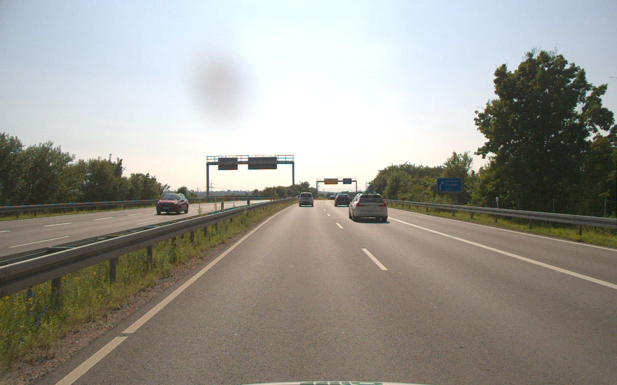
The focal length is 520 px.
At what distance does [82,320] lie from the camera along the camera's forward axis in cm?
596

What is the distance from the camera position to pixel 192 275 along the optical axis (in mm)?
9392

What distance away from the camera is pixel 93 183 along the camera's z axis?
2067 inches

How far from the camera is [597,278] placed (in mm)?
9432

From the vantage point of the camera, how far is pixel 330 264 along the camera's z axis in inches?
434

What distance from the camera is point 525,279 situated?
30.4ft

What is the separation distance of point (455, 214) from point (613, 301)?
2777 centimetres

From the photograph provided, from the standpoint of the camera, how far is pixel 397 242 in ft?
52.0

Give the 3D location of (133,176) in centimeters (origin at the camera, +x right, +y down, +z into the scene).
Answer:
(-2367, -166, 6824)

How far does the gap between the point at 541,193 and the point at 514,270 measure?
19.9 metres

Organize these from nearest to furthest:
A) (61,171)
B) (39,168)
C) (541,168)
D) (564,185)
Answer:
(564,185) < (541,168) < (39,168) < (61,171)

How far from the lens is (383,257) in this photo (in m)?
12.3

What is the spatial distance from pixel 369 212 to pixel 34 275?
2162 centimetres

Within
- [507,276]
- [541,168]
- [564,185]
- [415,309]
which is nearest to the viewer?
[415,309]

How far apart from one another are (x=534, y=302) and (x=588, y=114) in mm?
25668

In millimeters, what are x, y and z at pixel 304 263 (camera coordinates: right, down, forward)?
(-202, 1504, 11040)

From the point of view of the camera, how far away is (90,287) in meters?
7.86

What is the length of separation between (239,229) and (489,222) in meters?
14.0

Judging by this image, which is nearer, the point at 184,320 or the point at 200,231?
the point at 184,320

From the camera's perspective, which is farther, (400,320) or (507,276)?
(507,276)

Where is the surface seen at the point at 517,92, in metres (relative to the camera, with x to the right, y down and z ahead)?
(11.41, -5.17, 29.01)

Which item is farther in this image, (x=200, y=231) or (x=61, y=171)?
(x=61, y=171)

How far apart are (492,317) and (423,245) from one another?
8792 mm
